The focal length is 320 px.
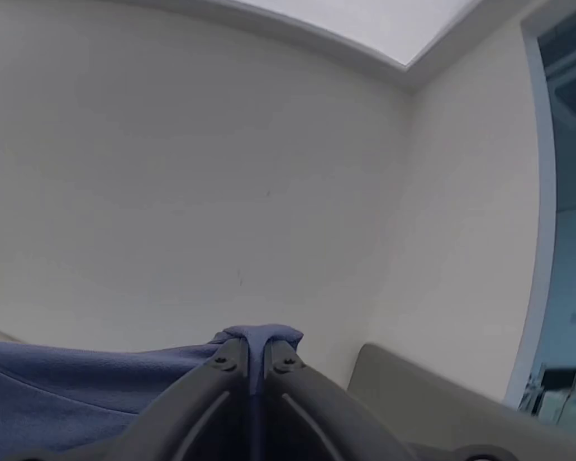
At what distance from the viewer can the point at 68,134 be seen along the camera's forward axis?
3.968 feet

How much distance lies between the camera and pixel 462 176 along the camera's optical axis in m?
1.178

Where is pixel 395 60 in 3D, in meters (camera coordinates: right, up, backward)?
(0.627, 0.935, -1.562)

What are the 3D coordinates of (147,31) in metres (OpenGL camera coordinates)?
(-0.718, 1.041, -1.334)

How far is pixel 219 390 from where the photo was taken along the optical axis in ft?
0.263

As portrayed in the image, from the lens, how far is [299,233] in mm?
1460

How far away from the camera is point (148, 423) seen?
2.43 inches

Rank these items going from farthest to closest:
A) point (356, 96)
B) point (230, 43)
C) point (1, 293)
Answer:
point (356, 96)
point (230, 43)
point (1, 293)

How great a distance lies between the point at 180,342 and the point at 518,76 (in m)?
1.759

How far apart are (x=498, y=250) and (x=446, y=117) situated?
2.436ft

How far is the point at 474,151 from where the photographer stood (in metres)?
1.136

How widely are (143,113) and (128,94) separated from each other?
5.39 inches

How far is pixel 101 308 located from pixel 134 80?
1090mm

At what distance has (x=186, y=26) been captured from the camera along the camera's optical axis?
1.392 metres

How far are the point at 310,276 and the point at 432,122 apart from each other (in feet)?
3.241

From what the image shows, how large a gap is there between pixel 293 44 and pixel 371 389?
1729 mm

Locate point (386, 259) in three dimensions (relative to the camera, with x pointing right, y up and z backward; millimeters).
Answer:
(497, -149, -1564)

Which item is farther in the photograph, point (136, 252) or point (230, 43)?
point (230, 43)

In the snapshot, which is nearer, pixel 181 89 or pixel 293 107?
pixel 181 89

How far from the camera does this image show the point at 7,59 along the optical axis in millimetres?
1109

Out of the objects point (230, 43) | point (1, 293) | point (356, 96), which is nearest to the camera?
point (1, 293)

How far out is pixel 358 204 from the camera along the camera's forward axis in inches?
60.96
